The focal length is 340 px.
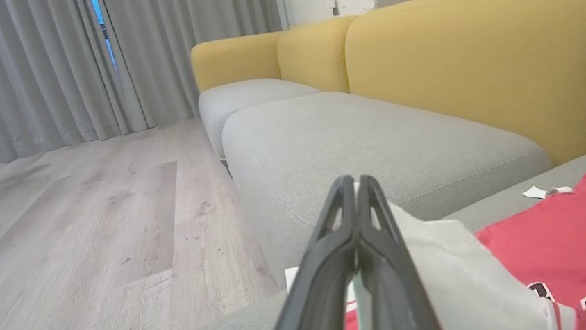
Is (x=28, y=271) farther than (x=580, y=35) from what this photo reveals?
Yes

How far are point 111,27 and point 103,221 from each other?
2.187 meters

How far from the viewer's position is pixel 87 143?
321.3cm

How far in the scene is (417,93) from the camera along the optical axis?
3.469ft

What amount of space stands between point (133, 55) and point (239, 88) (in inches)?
62.71

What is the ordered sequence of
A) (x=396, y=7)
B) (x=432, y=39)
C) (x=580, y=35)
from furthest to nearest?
1. (x=396, y=7)
2. (x=432, y=39)
3. (x=580, y=35)

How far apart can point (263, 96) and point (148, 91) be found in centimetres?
203.2

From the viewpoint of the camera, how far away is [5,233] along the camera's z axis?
1644 mm

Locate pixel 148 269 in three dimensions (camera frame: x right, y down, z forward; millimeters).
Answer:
(-439, 322, 1137)

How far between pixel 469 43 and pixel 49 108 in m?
3.381

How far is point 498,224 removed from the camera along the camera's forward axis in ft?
1.083

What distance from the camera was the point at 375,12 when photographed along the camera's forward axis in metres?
1.312

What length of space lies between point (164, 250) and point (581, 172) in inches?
46.67

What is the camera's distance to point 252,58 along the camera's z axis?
255.1 cm

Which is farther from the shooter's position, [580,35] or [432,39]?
[432,39]

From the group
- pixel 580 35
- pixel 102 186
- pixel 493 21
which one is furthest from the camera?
pixel 102 186

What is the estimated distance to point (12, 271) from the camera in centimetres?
130.3

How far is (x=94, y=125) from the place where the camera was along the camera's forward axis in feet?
10.571

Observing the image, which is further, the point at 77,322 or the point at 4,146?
the point at 4,146

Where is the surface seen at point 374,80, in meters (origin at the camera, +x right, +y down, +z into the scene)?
(0.325, -0.341, 1.320)

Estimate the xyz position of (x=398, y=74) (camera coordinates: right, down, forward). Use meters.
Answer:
(0.369, -0.318, 1.141)

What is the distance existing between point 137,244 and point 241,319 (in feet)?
3.585

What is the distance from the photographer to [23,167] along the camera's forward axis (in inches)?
109.01
